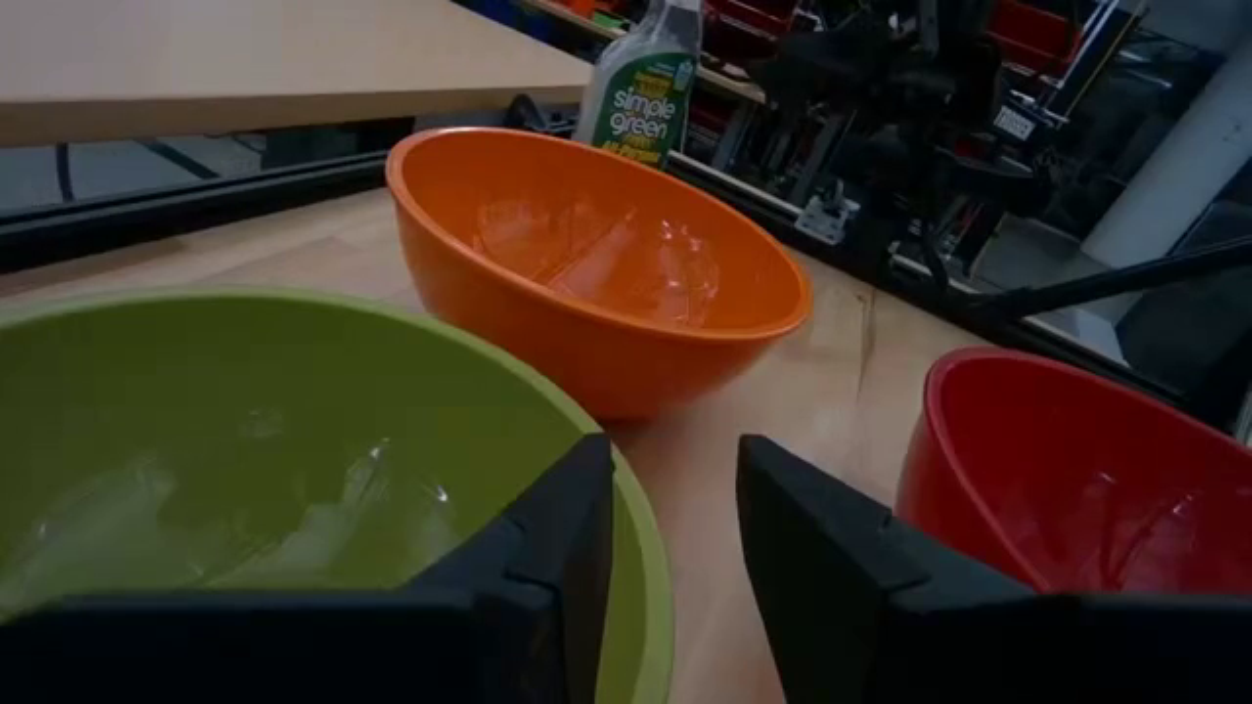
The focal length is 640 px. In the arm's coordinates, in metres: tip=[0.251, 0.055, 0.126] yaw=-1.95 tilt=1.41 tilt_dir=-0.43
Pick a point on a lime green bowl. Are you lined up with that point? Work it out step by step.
Lime green bowl: at (267, 439)
Spot straight below the gripper: below the picture
Error right in the picture: about -0.106 m
Error up in the picture: about 0.083 m
Picture right, in the arm's axes = (cos(yaw), sin(yaw)) = (cos(-1.95), sin(-1.95)) = (-0.370, -0.929)
Picture up, in the arm's axes = (-sin(yaw), cos(yaw)) = (0.929, -0.370)
Move = error right * picture right + error up * picture up = -0.106 * (-0.370, -0.929) + 0.083 * (0.929, -0.370) = (0.116, 0.068) m
Target = tip + move = (0.251, 0.055) + (0.116, 0.068) = (0.367, 0.123) m
Length of the move = sqrt(0.116^2 + 0.068^2) = 0.134 m
Lined up (within 0.02 m)? 0.134 >= 0.02, so no
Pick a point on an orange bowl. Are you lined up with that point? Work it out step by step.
Orange bowl: at (576, 255)
Spot straight below the gripper: below the picture
Error right in the picture: about -0.020 m
Error up in the picture: about 0.311 m
Picture right, in the arm's axes = (cos(yaw), sin(yaw)) = (cos(-1.95), sin(-1.95)) = (-0.370, -0.929)
Picture up, in the arm's axes = (-sin(yaw), cos(yaw)) = (0.929, -0.370)
Move = error right * picture right + error up * picture up = -0.020 * (-0.370, -0.929) + 0.311 * (0.929, -0.370) = (0.296, -0.096) m
Target = tip + move = (0.251, 0.055) + (0.296, -0.096) = (0.547, -0.041) m
Length of the move = sqrt(0.296^2 + (-0.096)^2) = 0.311 m
Lined up (within 0.02 m)? 0.311 >= 0.02, so no
